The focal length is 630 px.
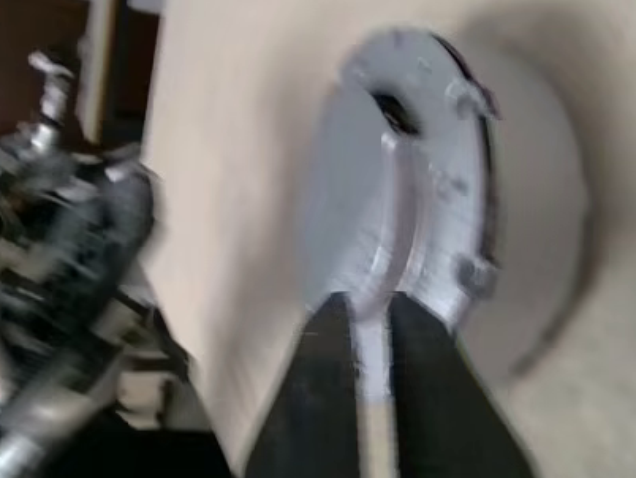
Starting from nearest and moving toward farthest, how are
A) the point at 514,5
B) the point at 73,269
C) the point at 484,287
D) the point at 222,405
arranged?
the point at 484,287 < the point at 514,5 < the point at 73,269 < the point at 222,405

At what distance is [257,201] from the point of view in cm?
32.9

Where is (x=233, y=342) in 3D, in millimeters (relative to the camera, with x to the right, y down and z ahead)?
(-46, 56, 340)

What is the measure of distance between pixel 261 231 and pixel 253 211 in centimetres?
1.7

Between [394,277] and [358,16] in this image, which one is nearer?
[394,277]

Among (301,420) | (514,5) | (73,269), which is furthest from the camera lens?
(73,269)

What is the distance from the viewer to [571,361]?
138 mm

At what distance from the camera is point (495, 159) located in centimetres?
12.0

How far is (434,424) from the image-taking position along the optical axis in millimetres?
69

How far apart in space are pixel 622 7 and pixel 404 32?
0.152 ft

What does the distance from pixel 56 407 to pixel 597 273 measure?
19.9 cm

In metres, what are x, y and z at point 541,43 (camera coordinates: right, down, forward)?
(0.055, -0.048, 0.153)

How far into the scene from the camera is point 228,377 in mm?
342

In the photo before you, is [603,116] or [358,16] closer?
[603,116]

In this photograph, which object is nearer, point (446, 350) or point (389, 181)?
point (446, 350)

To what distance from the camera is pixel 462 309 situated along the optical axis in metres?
0.124

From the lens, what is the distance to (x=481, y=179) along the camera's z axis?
0.389ft

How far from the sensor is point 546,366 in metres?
0.144

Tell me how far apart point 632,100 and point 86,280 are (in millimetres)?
197

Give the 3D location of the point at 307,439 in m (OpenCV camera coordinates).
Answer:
(-0.001, 0.021, 0.066)

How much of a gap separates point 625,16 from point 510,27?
3.6 cm

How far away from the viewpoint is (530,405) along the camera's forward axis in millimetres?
146

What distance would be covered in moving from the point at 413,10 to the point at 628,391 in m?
0.138
